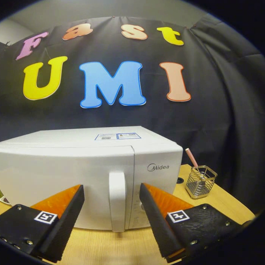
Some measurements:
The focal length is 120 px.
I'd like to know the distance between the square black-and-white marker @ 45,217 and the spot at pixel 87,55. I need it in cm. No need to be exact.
Somewhere around 76 cm.

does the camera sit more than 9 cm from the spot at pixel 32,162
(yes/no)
Yes

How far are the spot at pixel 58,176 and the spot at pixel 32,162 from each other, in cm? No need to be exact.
Straight line: 5 cm.

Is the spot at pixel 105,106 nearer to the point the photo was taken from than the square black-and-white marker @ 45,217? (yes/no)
No

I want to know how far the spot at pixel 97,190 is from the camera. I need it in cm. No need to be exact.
15 cm.

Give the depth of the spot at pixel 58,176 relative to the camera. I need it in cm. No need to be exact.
It's roughly 14 cm from the lens.

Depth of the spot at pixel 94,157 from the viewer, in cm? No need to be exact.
Somewhere near 14 cm.

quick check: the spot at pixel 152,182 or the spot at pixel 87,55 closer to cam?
The spot at pixel 152,182, by the look of it.

